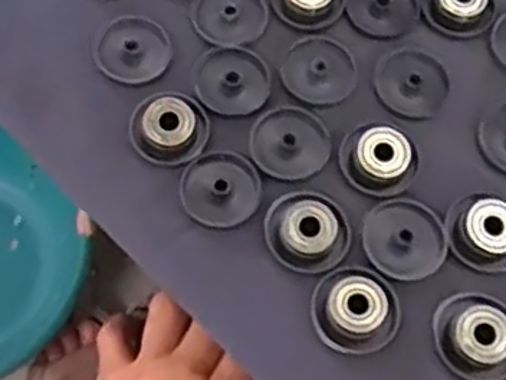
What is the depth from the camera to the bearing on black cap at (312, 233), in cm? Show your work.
Opposite edges: (264, 234), (350, 234)
Real span across the view: about 3.5 cm
Apparent span = 350 - 264 = 86 px
Focal length: about 880 px
Depth = focal length * real span / apparent span = 880 * 3.5 / 86 = 35.8 cm
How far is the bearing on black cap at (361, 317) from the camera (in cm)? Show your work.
Opposite edges: (313, 312), (399, 312)
Real span across the view: about 3.4 cm
Apparent span = 399 - 313 = 86 px
Depth = focal length * real span / apparent span = 880 * 3.4 / 86 = 34.8 cm
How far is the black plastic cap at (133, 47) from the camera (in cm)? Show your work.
Opposite edges: (95, 52), (172, 52)
Real span across the view: about 3.5 cm
Apparent span = 172 - 95 = 77 px
Depth = focal length * real span / apparent span = 880 * 3.5 / 77 = 40.0 cm
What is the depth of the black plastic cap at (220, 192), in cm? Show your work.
Opposite edges: (180, 192), (261, 192)
Real span across the view: about 3.4 cm
Apparent span = 261 - 180 = 81 px
Depth = focal length * real span / apparent span = 880 * 3.4 / 81 = 36.9 cm
